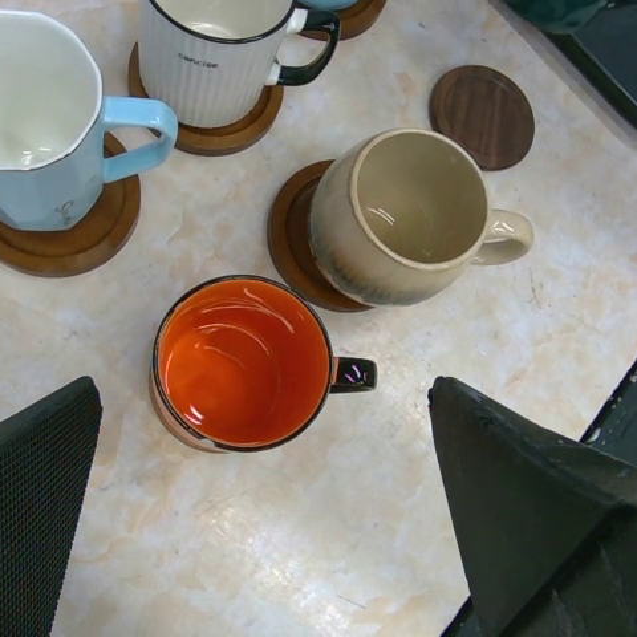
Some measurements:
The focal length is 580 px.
Q1. Ignoring left-right and up-down, how far ahead of the fingers along the gripper's pointing direction is the orange mug at pixel x=248, y=370 in centimeters?
A1. 12.5 centimeters

Q2. How far in front of the tool tip does the beige mug at pixel x=405, y=222 sit along the tool axis, ignoring sideways offset in centimeters?
A2. 21.1 centimeters

Q3. Does the end effector need a leftward or rightward shift to align with the white mug at pixel x=13, y=112?
A3. left

Q4. Looking at the image, is the beige mug at pixel x=405, y=222 situated on the gripper's left or right?
A4. right

Q5. Sideways, where's the orange mug at pixel x=248, y=370 compared to the fingertips in centimeters?
A5. left: 1.0 centimeters

